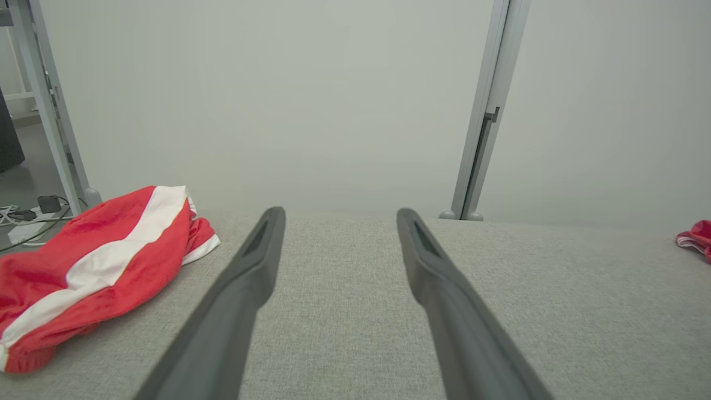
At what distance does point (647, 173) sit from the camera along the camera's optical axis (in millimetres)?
698

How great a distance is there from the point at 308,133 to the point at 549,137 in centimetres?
55.8

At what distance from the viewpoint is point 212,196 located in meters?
0.77

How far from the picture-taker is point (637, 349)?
0.24 meters

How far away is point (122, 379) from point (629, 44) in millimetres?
946

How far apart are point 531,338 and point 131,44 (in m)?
0.87

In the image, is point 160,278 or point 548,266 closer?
point 160,278

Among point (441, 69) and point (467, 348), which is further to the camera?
point (441, 69)

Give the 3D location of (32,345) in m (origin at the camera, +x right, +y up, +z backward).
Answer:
(-0.228, -0.103, -0.189)

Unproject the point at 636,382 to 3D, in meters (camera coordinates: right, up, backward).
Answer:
(0.216, -0.140, -0.217)

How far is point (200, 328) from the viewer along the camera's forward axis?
0.199 feet

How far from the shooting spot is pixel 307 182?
74.3cm

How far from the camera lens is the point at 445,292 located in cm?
7.3

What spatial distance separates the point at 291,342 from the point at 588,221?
833mm

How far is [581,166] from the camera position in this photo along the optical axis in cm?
70.1

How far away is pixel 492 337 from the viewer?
0.06 meters

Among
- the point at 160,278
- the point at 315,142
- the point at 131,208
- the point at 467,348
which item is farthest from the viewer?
the point at 315,142
